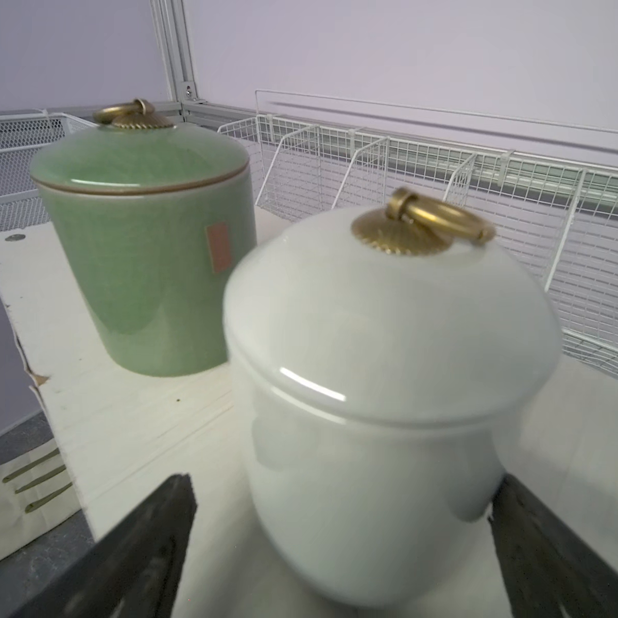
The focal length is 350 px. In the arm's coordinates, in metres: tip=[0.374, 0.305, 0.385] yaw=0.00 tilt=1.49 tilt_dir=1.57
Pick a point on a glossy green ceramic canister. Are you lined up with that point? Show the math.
Glossy green ceramic canister: at (144, 185)
Going straight down, the gripper lands at: (337, 539)
Error right in the image ~ -0.066 m
Error up in the image ~ 0.060 m
Image right, in the arm's axes = (cos(yaw), sin(yaw)) = (cos(0.00), sin(0.00)) = (1.000, 0.000)
Image up, in the arm's axes = (-sin(yaw), cos(yaw)) = (0.000, 1.000)
Move = error right * image right + error up * image up = -0.066 * (1.000, 0.000) + 0.060 * (0.000, 1.000) = (-0.066, 0.060) m
New position = tip + move = (0.374, 0.305) + (-0.066, 0.060) = (0.308, 0.365) m
Distance to move = sqrt((-0.066)**2 + 0.060**2) = 0.089 m
Lined up (within 0.02 m)? 0.089 >= 0.02, so no
